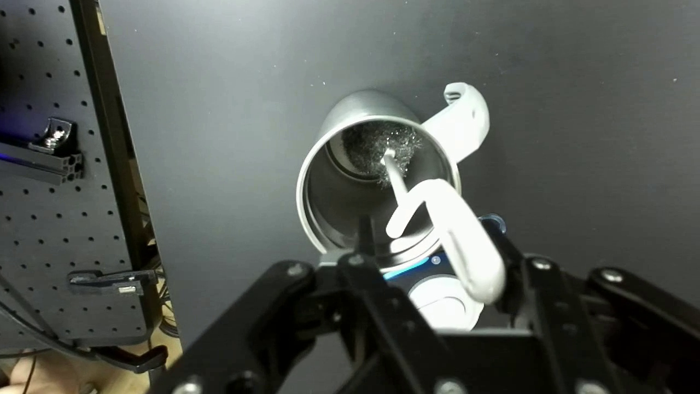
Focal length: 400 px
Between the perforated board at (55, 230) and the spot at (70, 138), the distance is 11 cm.
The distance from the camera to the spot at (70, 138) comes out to 43 cm.
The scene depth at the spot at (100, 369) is 144 cm.
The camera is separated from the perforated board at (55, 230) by 46 cm.
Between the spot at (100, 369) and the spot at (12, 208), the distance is 126 cm.
